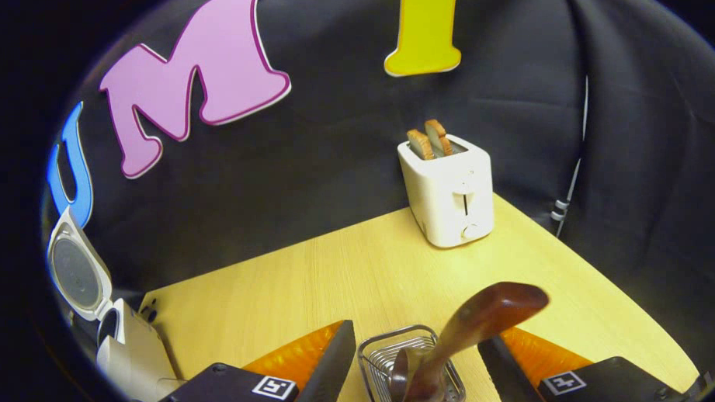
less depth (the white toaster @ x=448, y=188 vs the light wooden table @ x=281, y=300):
white toaster
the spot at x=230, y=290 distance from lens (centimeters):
46.8
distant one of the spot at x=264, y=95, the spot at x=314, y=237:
spot at x=314, y=237
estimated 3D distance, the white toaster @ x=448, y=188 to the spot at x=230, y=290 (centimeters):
49.7
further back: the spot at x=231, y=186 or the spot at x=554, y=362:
spot at x=231, y=186
